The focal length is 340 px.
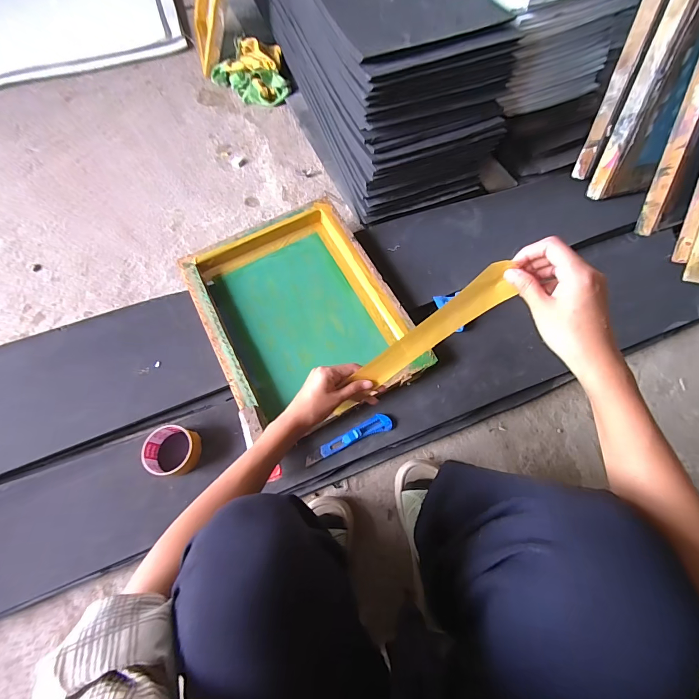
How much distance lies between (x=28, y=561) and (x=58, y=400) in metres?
0.28

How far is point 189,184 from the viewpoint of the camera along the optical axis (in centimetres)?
97.4

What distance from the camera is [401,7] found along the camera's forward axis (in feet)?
2.08

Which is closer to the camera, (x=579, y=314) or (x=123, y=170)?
(x=579, y=314)

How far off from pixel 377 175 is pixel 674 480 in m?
0.65

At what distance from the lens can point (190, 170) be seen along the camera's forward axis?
3.268 feet

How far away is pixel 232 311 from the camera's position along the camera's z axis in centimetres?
70.3

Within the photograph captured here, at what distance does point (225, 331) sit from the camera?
0.68m

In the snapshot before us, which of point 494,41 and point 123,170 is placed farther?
point 123,170

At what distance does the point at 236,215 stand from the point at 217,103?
1.704 feet

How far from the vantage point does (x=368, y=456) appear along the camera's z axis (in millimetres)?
629

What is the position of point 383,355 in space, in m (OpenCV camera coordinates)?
(0.043, 0.008, 0.423)

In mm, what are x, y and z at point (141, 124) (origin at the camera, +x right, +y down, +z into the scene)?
(-660, -713, 1082)

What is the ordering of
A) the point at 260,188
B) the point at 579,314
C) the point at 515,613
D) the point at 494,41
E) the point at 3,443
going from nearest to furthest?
1. the point at 515,613
2. the point at 579,314
3. the point at 494,41
4. the point at 3,443
5. the point at 260,188

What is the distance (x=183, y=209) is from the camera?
0.93 metres

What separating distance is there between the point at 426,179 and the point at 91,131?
1.10 metres

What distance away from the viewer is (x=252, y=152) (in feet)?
3.34

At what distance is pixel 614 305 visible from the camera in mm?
715

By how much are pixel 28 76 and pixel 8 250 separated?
863mm

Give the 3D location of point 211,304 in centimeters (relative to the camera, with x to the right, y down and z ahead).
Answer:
(-28.1, -9.2, 69.8)

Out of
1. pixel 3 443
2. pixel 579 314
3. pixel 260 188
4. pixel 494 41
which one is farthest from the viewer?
pixel 260 188

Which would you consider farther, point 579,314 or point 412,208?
point 412,208

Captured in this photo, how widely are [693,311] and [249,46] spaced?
55.87 inches
